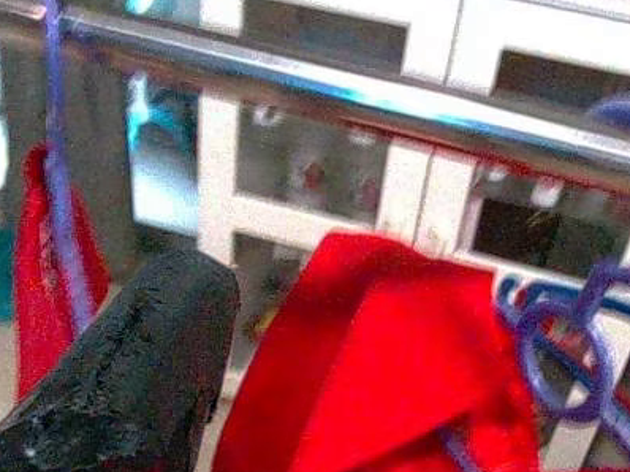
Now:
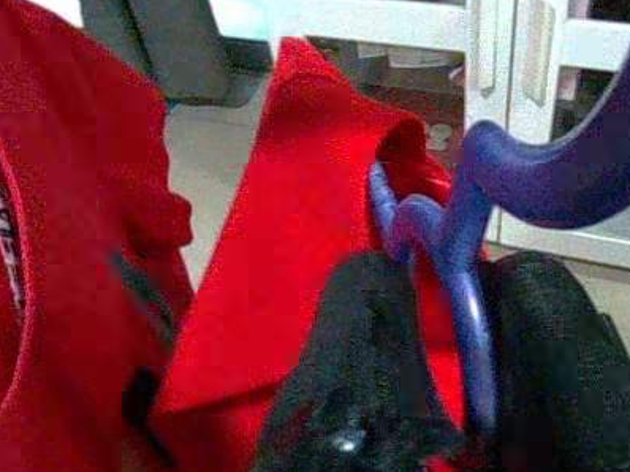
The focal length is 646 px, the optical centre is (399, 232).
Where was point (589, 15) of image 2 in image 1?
[472, 252]
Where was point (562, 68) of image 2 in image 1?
hidden
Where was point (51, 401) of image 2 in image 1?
hidden
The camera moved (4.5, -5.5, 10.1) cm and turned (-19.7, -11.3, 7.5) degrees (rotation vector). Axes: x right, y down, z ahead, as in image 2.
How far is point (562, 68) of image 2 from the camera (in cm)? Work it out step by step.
Same point in image 1: hidden, so can't triangulate
Estimated depth: about 86.8 cm
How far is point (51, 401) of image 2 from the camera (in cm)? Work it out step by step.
Same point in image 1: hidden, so can't triangulate
Estimated depth: about 21.0 cm
